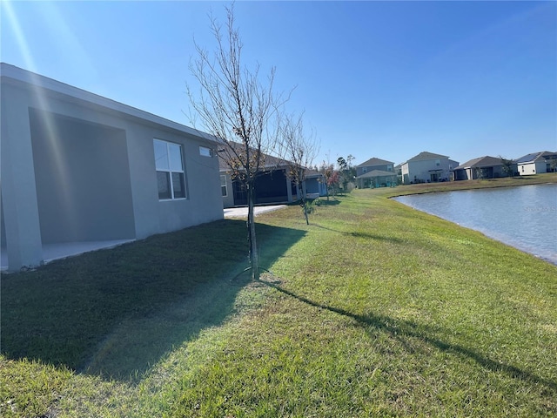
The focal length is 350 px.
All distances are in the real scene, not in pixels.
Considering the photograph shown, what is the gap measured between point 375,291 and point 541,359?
7.24 feet

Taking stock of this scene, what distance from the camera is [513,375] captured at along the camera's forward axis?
3.07 metres

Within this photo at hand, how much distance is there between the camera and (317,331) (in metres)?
3.84

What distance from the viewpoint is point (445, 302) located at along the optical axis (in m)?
4.90

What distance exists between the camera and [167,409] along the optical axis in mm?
2535

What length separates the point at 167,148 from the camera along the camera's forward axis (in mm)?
10500

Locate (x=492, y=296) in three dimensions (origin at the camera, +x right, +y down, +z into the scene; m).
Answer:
(3.27, 1.34, 5.34)

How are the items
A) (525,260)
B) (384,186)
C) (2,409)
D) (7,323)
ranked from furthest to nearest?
(384,186) > (525,260) > (7,323) > (2,409)

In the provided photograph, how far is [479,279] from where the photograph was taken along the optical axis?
21.0ft

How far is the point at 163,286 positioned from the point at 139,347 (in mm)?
1961

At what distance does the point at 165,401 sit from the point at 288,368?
1038mm

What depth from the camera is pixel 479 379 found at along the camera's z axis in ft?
9.84

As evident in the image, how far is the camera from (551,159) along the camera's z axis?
70.4 m

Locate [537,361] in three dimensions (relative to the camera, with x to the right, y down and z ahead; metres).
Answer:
(2.47, 1.46, 3.32)

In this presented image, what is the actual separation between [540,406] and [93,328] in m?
4.23

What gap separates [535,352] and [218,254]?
225 inches

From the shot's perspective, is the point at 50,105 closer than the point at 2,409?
No

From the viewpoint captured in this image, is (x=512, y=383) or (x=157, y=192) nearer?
(x=512, y=383)

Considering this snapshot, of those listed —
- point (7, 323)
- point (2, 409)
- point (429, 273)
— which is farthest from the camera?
point (429, 273)

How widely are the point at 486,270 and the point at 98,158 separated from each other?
9.41 metres

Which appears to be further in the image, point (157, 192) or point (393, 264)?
point (157, 192)

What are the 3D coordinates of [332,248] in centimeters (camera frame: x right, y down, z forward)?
(135, 98, 861)

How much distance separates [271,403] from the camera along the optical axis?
2631mm
